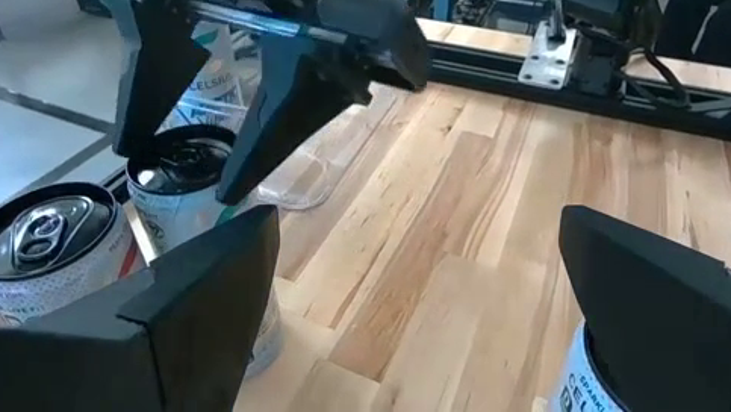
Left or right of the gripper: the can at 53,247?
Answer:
left
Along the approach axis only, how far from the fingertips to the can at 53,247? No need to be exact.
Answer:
~3 inches
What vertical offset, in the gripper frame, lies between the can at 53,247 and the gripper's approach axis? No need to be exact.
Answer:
2 inches down
